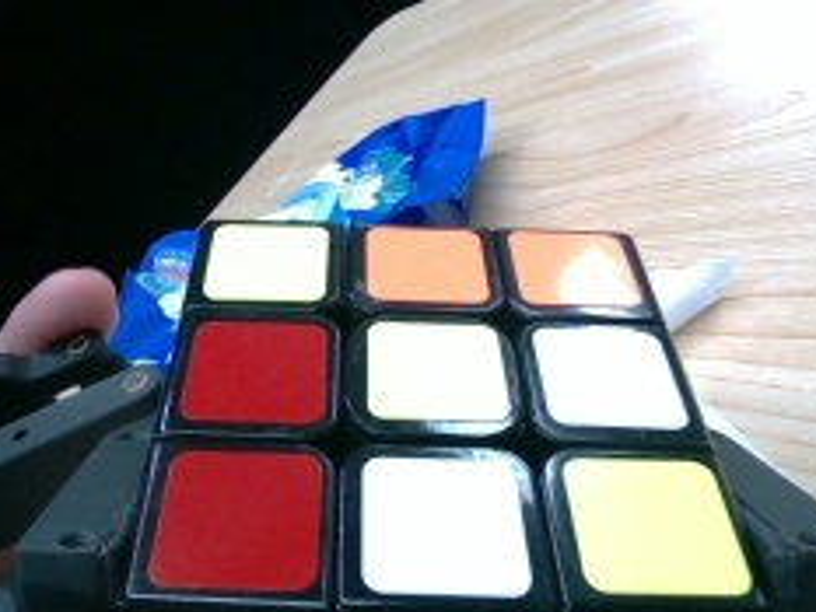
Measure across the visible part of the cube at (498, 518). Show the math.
Physical span ≈ 5.8 cm
Endpoints: (141, 507), (736, 526)
Apparent span = √((736 − 141)² + (526 − 507)²) = 595 px
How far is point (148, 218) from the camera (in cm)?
118.9
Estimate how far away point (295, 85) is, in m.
1.323
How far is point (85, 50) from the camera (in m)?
1.099
